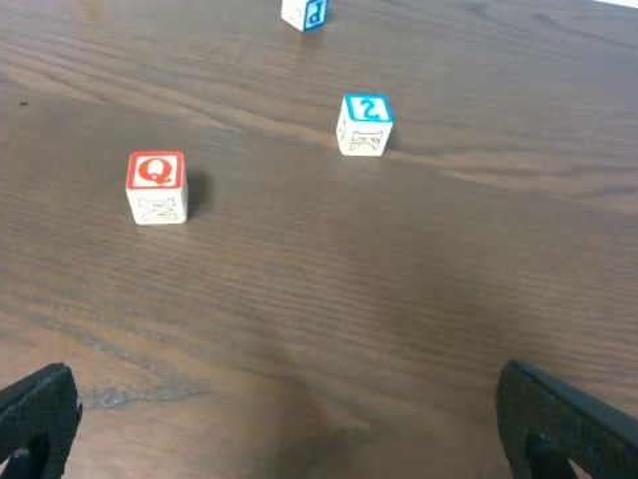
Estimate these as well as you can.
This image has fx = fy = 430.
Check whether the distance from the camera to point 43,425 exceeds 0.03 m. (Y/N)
Y.
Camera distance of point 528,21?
0.470 m.
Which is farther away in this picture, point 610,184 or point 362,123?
Point 610,184.
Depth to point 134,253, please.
0.235 m.
